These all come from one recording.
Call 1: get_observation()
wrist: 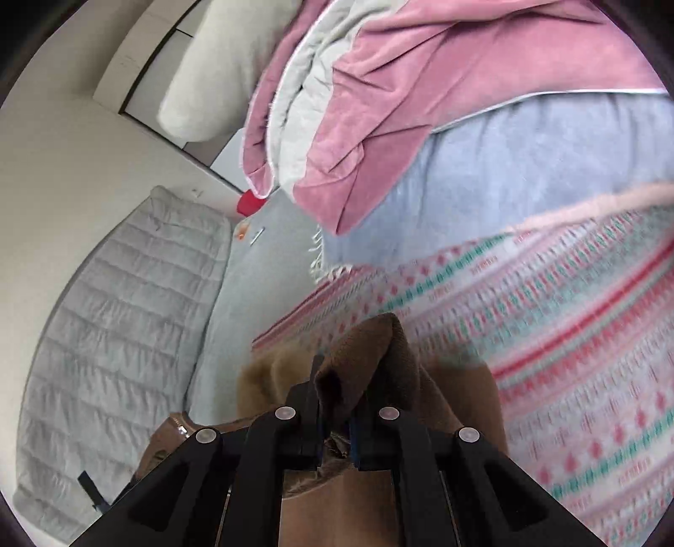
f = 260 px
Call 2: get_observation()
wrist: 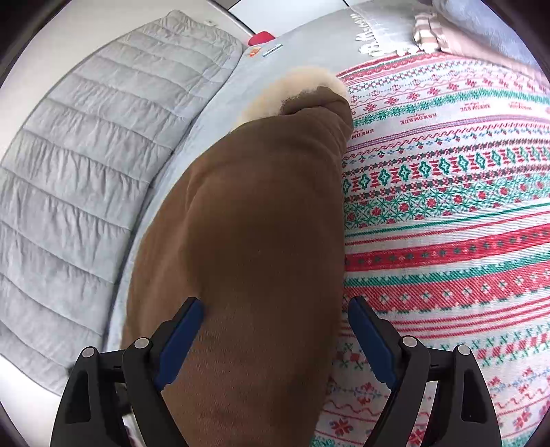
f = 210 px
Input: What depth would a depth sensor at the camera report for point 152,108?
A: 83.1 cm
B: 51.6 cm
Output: B: 51.6 cm
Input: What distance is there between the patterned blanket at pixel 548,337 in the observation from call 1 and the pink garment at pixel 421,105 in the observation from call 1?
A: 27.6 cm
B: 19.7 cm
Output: A: 27.6 cm
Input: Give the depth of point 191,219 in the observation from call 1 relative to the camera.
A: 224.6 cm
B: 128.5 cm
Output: B: 128.5 cm
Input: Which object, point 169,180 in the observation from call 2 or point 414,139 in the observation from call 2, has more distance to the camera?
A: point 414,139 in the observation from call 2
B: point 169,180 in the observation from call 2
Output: B: point 169,180 in the observation from call 2
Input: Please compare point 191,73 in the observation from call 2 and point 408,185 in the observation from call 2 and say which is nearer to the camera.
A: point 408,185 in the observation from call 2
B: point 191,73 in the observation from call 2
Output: A: point 408,185 in the observation from call 2
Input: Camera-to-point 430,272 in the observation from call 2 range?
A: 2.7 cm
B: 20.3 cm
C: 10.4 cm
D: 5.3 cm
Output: C: 10.4 cm
